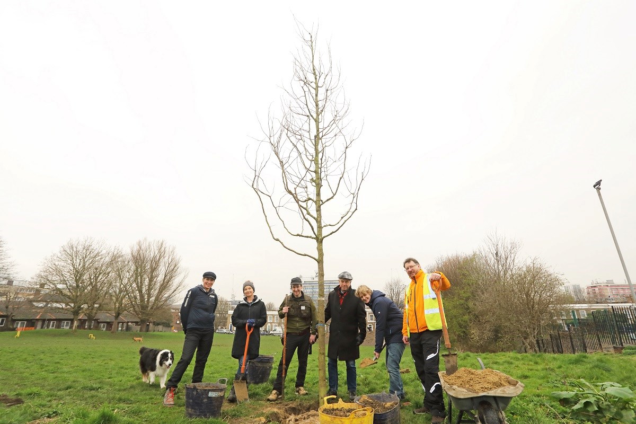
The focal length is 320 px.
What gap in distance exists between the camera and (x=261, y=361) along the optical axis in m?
7.12

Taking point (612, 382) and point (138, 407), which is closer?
point (612, 382)

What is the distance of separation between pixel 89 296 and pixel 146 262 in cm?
636

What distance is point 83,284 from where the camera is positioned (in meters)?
33.6

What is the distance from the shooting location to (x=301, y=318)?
20.5 feet

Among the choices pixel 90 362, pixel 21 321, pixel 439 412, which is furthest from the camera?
pixel 21 321

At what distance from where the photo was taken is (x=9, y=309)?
4525 cm

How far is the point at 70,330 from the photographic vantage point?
34.7m

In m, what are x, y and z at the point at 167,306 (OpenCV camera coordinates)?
(-17.62, 11.06, 37.22)

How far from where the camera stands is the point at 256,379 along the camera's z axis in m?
6.95

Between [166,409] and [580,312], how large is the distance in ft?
180

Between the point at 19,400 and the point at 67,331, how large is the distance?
125 ft

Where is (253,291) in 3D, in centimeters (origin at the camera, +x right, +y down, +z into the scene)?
(-133, 163, 653)

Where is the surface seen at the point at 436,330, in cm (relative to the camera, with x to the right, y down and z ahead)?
(170, 170, 456)

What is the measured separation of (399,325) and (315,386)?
260cm

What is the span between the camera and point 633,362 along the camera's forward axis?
24.7 ft

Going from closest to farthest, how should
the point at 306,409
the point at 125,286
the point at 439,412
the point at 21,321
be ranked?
the point at 439,412 → the point at 306,409 → the point at 125,286 → the point at 21,321

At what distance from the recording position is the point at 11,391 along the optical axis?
20.3 feet

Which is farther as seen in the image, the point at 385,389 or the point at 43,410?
the point at 385,389

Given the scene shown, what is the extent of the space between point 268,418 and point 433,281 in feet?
10.3

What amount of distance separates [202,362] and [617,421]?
6146mm

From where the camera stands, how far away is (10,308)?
150 feet

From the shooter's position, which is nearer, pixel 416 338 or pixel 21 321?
pixel 416 338
